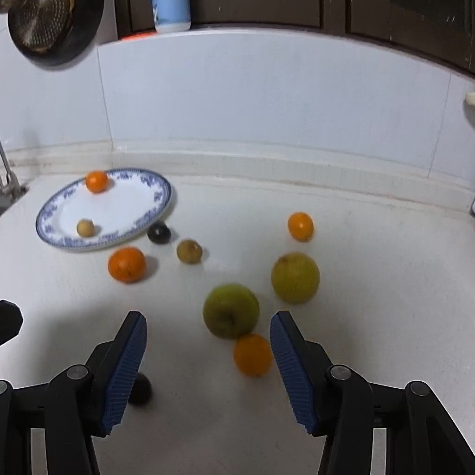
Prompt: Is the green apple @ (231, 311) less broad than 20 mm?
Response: No.

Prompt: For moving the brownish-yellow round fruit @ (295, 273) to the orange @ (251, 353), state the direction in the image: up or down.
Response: Down.

